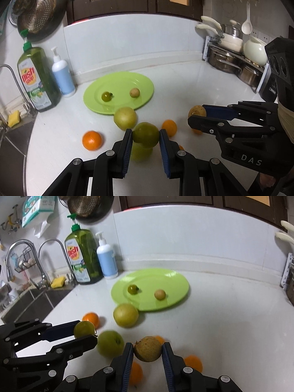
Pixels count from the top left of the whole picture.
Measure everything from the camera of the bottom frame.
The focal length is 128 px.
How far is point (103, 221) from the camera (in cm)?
39.0
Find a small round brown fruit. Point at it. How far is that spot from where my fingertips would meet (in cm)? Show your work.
Where the fingertips would meet: at (148, 346), depth ≈ 12.9 cm
Small round brown fruit: at (148, 349), depth ≈ 11.1 cm
Forward = object depth − fingertip depth = 11.1 − 12.9 = -1.8 cm
Right of the fingertips ≈ -0.1 cm
Down from the fingertips ≈ -0.3 cm
Total distance = √(forward² + right² + down²) = √((-1.8)² + (-0.1)² + (-0.3)²) = 1.8 cm
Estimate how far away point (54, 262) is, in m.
0.583
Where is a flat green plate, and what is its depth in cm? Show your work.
Pixel: (172, 281)
Edges: (110, 293), (189, 286)
Apparent span = √((189 − 110)² + (293 − 286)²) = 79 px
Physical span ≈ 22.0 cm
Distance = focal length × physical span / apparent span = 128 × 22.0 / 79 = 35.6 cm
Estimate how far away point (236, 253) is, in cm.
34.7
